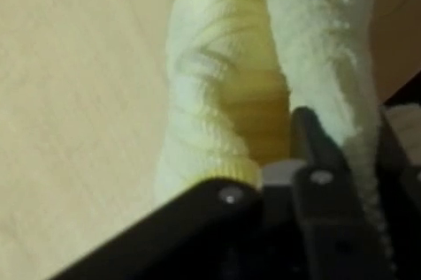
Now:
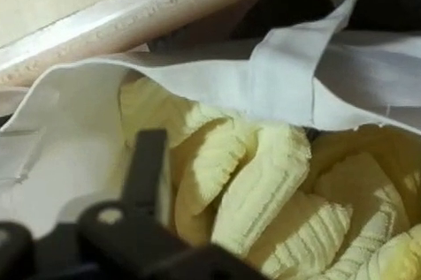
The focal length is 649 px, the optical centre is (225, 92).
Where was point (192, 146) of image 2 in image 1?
out of view
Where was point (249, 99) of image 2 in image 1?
hidden
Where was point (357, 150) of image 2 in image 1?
out of view
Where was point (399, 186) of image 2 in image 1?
out of view
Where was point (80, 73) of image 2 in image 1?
out of view
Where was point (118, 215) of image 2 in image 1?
on the gripper
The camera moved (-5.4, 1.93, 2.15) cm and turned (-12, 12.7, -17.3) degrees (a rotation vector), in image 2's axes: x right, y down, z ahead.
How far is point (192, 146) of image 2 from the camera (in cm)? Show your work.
Same point in image 1: out of view, so can't triangulate
Depth by eye ≈ 43.4 cm
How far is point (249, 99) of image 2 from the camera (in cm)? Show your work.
Same point in image 1: hidden, so can't triangulate
Depth by eye ≈ 30.4 cm
